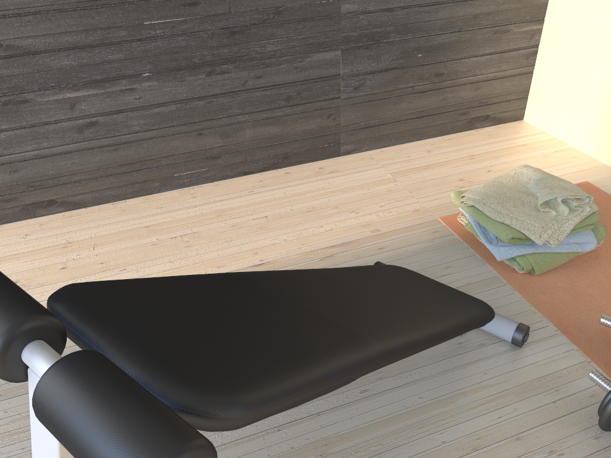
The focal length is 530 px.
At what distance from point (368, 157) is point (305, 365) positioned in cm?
187

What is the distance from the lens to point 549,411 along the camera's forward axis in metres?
1.31

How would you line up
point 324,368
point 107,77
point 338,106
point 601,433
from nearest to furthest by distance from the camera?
point 324,368
point 601,433
point 107,77
point 338,106

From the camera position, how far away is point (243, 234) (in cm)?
199

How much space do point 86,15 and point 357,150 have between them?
1.26 metres

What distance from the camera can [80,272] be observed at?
1831 mm

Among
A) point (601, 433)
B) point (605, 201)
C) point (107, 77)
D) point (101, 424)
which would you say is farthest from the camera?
point (605, 201)

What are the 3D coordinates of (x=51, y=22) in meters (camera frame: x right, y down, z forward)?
(-0.86, -0.70, 1.79)

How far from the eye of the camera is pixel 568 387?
4.48 feet

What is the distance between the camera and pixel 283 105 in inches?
88.5

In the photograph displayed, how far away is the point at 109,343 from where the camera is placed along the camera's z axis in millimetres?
607

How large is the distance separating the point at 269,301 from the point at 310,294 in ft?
0.44

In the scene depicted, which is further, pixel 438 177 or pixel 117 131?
pixel 438 177

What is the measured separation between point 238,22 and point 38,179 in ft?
3.22

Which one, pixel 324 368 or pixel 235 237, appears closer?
pixel 324 368

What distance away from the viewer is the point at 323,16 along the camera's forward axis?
6.93 ft

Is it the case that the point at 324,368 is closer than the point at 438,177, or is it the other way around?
the point at 324,368

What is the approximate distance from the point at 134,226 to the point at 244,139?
0.59 metres

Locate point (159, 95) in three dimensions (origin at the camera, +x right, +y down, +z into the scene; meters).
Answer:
(-0.57, -0.52, 2.05)

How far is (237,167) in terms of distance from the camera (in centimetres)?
233

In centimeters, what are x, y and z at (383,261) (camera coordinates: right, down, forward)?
(27, 11, 182)

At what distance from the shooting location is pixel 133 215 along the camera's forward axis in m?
2.12

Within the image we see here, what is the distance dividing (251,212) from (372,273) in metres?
0.85
